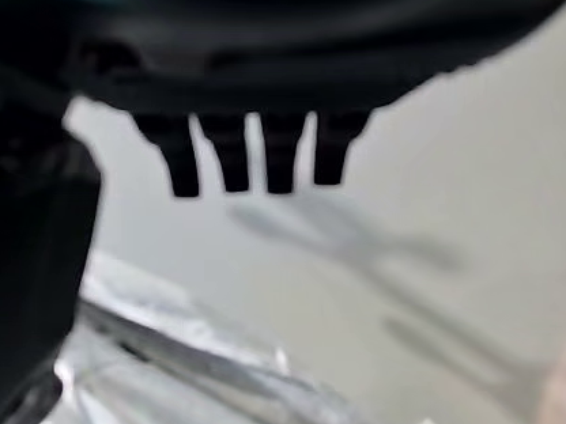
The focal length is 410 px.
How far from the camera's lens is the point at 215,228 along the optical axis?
2.068ft

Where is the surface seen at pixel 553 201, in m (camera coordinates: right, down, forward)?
(0.337, -0.013, 0.526)

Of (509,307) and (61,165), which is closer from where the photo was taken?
(61,165)

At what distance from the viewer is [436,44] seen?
0.08 meters

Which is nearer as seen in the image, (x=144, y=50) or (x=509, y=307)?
(x=144, y=50)

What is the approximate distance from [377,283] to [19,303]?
566mm

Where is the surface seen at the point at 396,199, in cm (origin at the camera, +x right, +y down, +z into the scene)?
(15.4, -1.8, 56.7)

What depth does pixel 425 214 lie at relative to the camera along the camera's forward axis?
563 mm

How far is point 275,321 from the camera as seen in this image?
643 mm

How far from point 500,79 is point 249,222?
14.86 inches

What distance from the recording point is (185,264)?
65.3 centimetres

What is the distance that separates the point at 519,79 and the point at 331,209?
28.0 centimetres

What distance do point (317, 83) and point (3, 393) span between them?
0.272 ft

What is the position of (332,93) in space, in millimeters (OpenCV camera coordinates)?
(9, -21, 72)

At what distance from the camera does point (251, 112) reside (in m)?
0.08

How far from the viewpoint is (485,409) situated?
0.61 metres

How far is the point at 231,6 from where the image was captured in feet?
0.18

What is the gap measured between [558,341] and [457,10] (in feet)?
2.05

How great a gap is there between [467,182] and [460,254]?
0.10 meters

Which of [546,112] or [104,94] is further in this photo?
[546,112]

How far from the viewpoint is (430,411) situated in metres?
0.62
